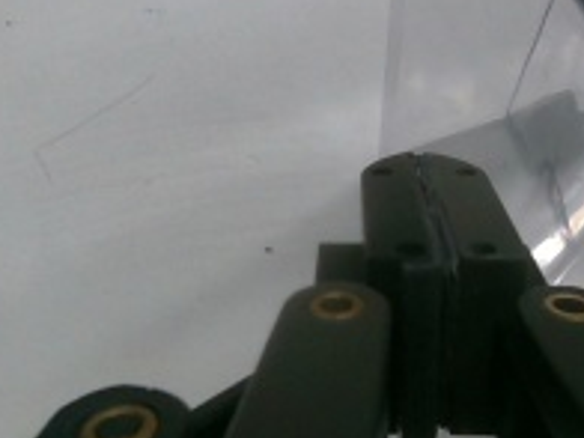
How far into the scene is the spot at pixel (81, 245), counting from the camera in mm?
Approximately 162 millimeters

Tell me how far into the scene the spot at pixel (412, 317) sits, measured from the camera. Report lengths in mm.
Approximately 86 millimeters

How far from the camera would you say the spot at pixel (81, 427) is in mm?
Approximately 66 millimeters

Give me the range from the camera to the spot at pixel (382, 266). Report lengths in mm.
Approximately 89 millimeters

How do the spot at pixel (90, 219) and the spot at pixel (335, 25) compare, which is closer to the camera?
The spot at pixel (90, 219)

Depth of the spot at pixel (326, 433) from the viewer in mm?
Approximately 60 millimeters

